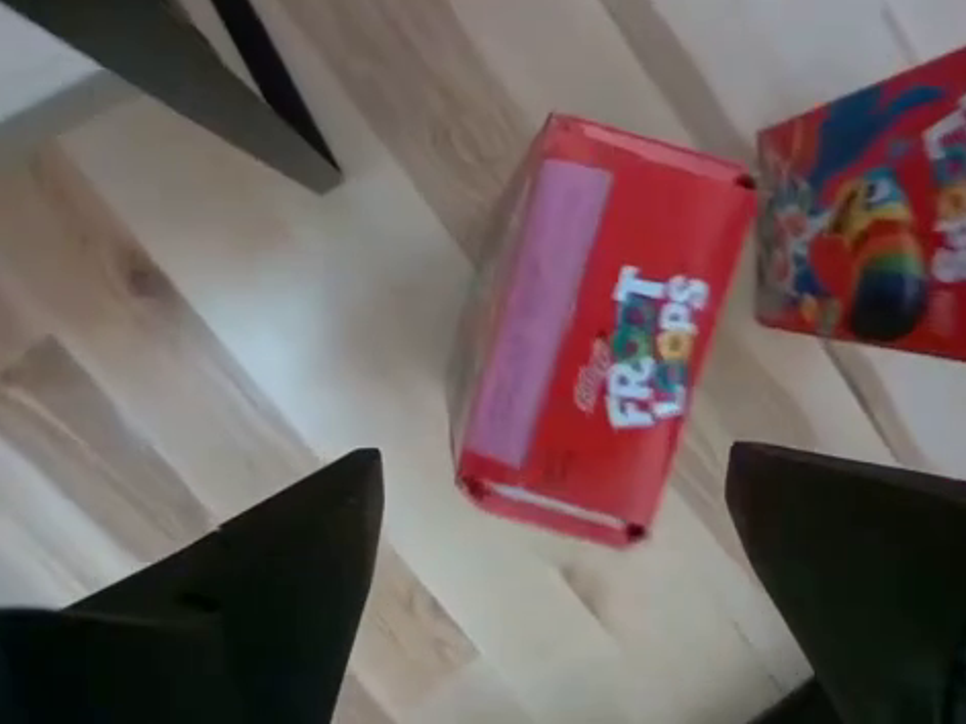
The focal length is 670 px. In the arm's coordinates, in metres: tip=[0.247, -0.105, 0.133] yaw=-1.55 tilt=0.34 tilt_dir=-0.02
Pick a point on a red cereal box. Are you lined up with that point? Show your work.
Red cereal box: at (948, 225)
Where the gripper would land: (544, 460)
Offset right in the picture ~ 0.103 m
Offset up in the picture ~ 0.052 m
Picture right, in the arm's axes = (cos(yaw), sin(yaw)) = (cos(-1.55), sin(-1.55)) = (0.021, -1.000)
Picture up, in the arm's axes = (-sin(yaw), cos(yaw)) = (1.000, 0.021)
Move = offset right * picture right + offset up * picture up = 0.103 * (0.021, -1.000) + 0.052 * (1.000, 0.021) = (0.054, -0.102) m
Target = tip + move = (0.247, -0.105) + (0.054, -0.102) = (0.301, -0.207) m
Distance to move = sqrt(0.054**2 + (-0.102)**2) = 0.115 m
Lined up (within 0.02 m)? 0.115 >= 0.02, so no
